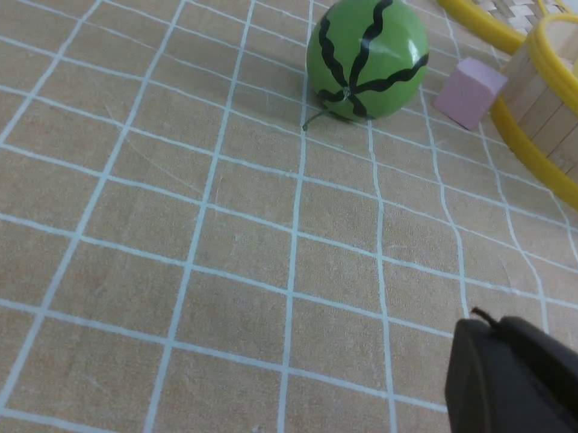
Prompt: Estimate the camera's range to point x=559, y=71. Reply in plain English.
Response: The scene depth at point x=559, y=71 is 38.5 cm.

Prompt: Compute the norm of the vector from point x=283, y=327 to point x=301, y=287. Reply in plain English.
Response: The straight-line distance between point x=283, y=327 and point x=301, y=287 is 2.5 cm.

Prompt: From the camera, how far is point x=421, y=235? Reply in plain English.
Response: The depth of point x=421, y=235 is 30.5 cm.

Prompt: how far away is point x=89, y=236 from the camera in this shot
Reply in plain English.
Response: Looking through the camera, point x=89, y=236 is about 22.5 cm away.

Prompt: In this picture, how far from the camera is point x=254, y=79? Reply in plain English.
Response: The photo places point x=254, y=79 at a depth of 35.2 cm.

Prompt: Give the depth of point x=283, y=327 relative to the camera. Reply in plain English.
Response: Along the camera's viewing axis, point x=283, y=327 is 23.1 cm out.

